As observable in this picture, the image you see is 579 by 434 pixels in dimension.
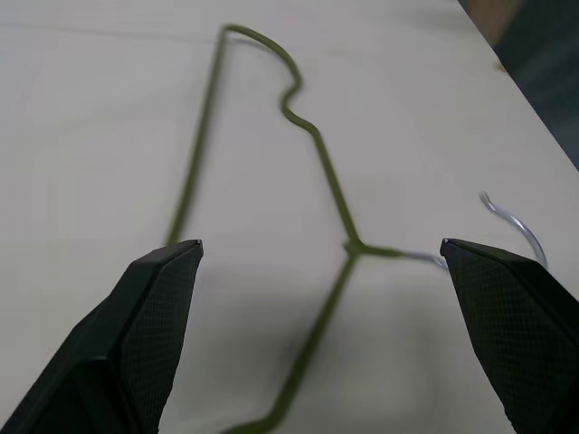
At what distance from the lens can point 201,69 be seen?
0.701ft

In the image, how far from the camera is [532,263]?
74 millimetres

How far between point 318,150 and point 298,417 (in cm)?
12.6

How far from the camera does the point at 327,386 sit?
0.394 feet

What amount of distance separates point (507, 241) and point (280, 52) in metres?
0.18

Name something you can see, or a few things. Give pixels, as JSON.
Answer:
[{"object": "wire hanger", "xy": [297, 119]}]

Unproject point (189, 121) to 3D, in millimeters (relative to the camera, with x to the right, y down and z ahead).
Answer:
(-51, -51, 186)

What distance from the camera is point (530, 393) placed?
0.07 m

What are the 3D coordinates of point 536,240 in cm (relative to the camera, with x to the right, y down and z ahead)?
(12.2, 1.1, 17.0)

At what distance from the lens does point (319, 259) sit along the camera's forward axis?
14.8 centimetres

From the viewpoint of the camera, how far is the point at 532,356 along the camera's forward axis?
65mm

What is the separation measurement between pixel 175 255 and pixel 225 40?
19.9 centimetres

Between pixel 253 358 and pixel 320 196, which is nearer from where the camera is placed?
pixel 253 358

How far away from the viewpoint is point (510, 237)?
0.17 metres

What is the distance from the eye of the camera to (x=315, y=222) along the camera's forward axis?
6.27 inches

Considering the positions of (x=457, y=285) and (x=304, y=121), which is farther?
(x=304, y=121)

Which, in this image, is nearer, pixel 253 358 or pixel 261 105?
pixel 253 358

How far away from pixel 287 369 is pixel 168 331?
6.0cm
